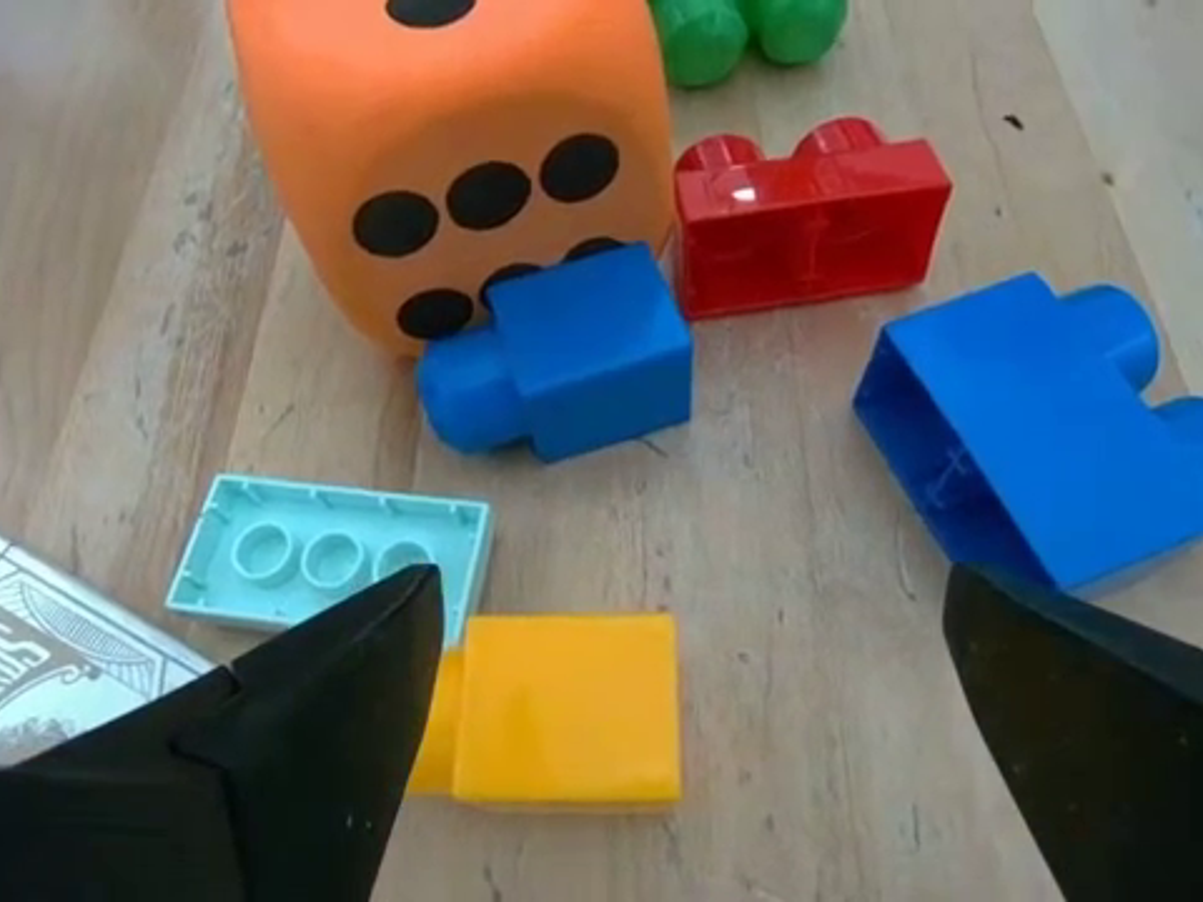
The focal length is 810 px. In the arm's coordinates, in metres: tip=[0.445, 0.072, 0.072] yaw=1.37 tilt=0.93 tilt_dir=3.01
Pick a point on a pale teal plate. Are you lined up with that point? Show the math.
Pale teal plate: pixel (332, 557)
Where the gripper would land if it went straight down: (694, 717)
Gap right in the picture ≈ -0.077 m
Gap up in the picture ≈ 0.032 m
Picture right, in the arm's axes = (cos(yaw), sin(yaw)) = (cos(1.37), sin(1.37)) = (0.199, 0.980)
Picture up, in the arm's axes = (-sin(yaw), cos(yaw)) = (-0.980, 0.199)
Move = gap right × picture right + gap up × picture up = -0.077 × (0.199, 0.980) + 0.032 × (-0.980, 0.199) = (-0.047, -0.069) m
New position = tip + move = (0.445, 0.072) + (-0.047, -0.069) = (0.398, 0.003) m
Length of the move = √((-0.047)² + (-0.069)²) = 0.083 m
Lined up (within 0.02 m)? 0.083 ≥ 0.02, so no
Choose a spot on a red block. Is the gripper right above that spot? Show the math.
Red block: pixel (813, 224)
Where the gripper would land if it went straight down: (694, 717)
Gap right in the picture ≈ 0.033 m
Gap up in the picture ≈ 0.105 m
Picture right, in the arm's axes = (cos(yaw), sin(yaw)) = (cos(1.37), sin(1.37)) = (0.199, 0.980)
Picture up, in the arm's axes = (-sin(yaw), cos(yaw)) = (-0.980, 0.199)
Move = gap right × picture right + gap up × picture up = 0.033 × (0.199, 0.980) + 0.105 × (-0.980, 0.199) = (-0.096, 0.053) m
New position = tip + move = (0.445, 0.072) + (-0.096, 0.053) = (0.349, 0.125) m
Length of the move = √((-0.096)² + 0.053²) = 0.110 m
Lined up (within 0.02 m)? 0.110 ≥ 0.02, so no
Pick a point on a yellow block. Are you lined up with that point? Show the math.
Yellow block: pixel (557, 707)
Where the gripper would land if it went straight down: (694, 717)
Gap right in the picture ≈ -0.023 m
Gap up in the picture ≈ -0.006 m
Picture right, in the arm's axes = (cos(yaw), sin(yaw)) = (cos(1.37), sin(1.37)) = (0.199, 0.980)
Picture up, in the arm's axes = (-sin(yaw), cos(yaw)) = (-0.980, 0.199)
Move = gap right × picture right + gap up × picture up = -0.023 × (0.199, 0.980) + (-0.006) × (-0.980, 0.199) = (0.001, -0.024) m
New position = tip + move = (0.445, 0.072) + (0.001, -0.024) = (0.446, 0.048) m
Length of the move = √(0.001² + (-0.024)²) = 0.024 m
Lined up (within 0.02 m)? 0.024 ≥ 0.02, so no
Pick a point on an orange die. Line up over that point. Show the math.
Orange die: pixel (444, 151)
Where the gripper would land if it went straight down: (694, 717)
Gap right in the picture ≈ -0.041 m
Gap up in the picture ≈ 0.083 m
Picture right, in the arm's axes = (cos(yaw), sin(yaw)) = (cos(1.37), sin(1.37)) = (0.199, 0.980)
Picture up, in the arm's axes = (-sin(yaw), cos(yaw)) = (-0.980, 0.199)
Move = gap right × picture right + gap up × picture up = -0.041 × (0.199, 0.980) + 0.083 × (-0.980, 0.199) = (-0.089, -0.024) m
New position = tip + move = (0.445, 0.072) + (-0.089, -0.024) = (0.356, 0.048) m
Length of the move = √((-0.089)² + (-0.024)²) = 0.092 m
Lined up already (within 0.02 m)? 0.092 ≥ 0.02, so no
